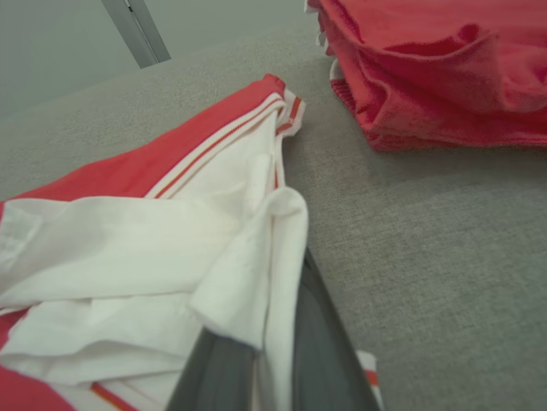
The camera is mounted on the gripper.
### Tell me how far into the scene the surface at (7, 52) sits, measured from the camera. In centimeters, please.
53.1

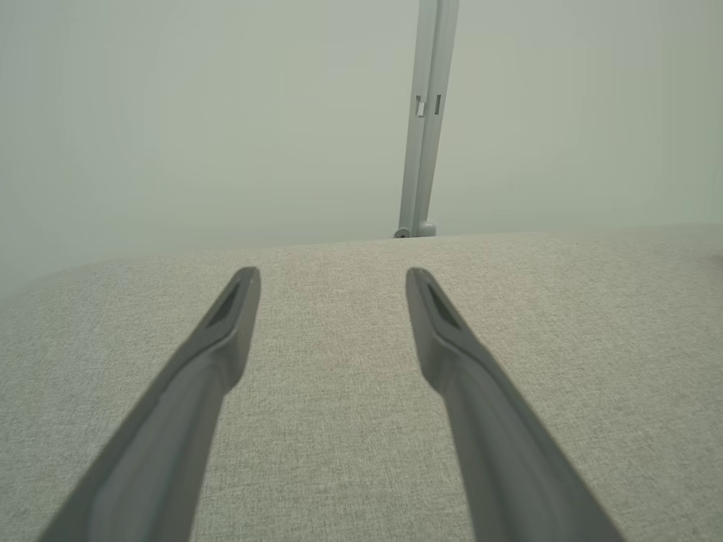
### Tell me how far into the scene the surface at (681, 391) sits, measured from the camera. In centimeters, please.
28.3

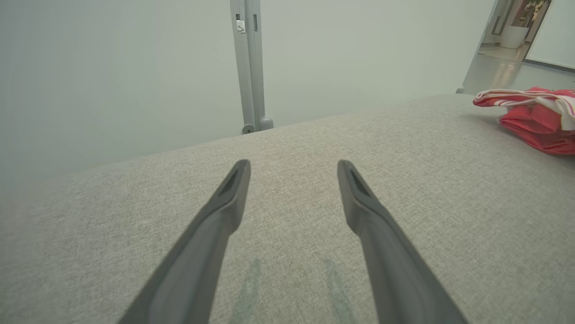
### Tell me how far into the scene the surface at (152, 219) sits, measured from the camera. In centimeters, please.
17.2

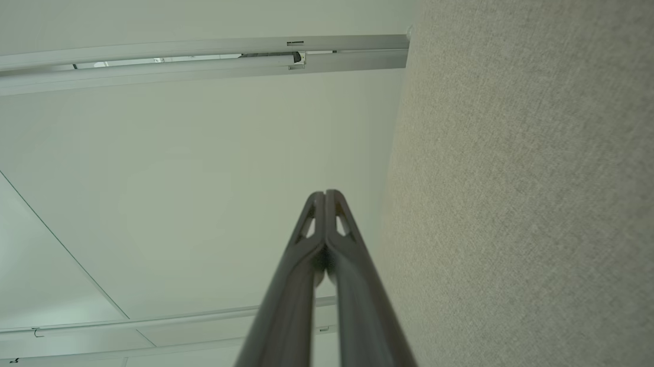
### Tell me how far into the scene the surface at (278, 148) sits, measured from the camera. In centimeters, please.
76.6

